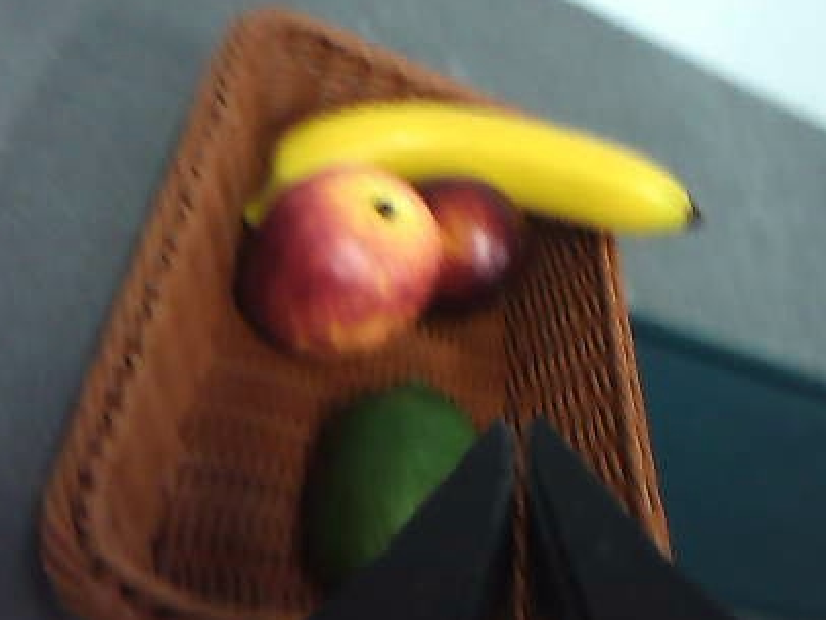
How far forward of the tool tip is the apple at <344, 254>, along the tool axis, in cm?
19.6
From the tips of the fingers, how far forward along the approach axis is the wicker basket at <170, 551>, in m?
0.133
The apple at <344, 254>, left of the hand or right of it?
left
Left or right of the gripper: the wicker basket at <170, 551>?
left
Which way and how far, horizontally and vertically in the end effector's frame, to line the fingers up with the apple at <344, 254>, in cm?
6.3 left, 5.3 down
